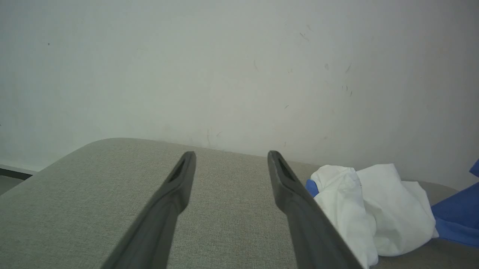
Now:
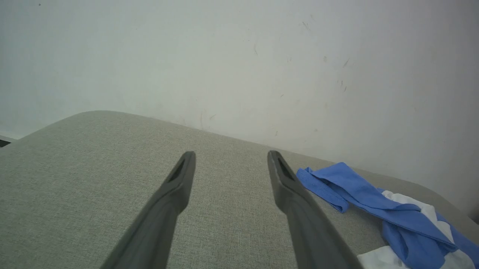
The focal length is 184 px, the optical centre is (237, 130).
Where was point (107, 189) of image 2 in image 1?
[118, 221]
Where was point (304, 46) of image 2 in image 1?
[303, 57]
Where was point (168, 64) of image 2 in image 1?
[171, 87]
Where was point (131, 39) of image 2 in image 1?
[134, 67]
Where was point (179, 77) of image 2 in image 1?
[183, 98]
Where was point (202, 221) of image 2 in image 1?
[214, 250]
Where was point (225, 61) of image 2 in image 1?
[226, 79]
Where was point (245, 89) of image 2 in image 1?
[249, 104]
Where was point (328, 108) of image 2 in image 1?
[335, 115]
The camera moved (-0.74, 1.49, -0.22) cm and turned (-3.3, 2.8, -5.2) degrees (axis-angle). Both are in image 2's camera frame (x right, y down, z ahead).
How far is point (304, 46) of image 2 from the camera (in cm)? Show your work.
Match in image 1: (303, 57)
Lens distortion: small
Without the rotation = (303, 57) rotated by (3.3, -2.8, 5.2) degrees = (301, 52)
Shift in y = 52 - 46 = 6 px, too small to triangulate
Depth by eye ≈ 51.0 cm
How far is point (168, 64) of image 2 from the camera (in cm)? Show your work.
Match in image 1: (171, 87)
Lens distortion: small
Without the rotation = (171, 87) rotated by (3.3, -2.8, 5.2) degrees = (164, 68)
Shift in x = 164 - 168 = -4 px, too small to triangulate
Depth by eye ≈ 54.8 cm
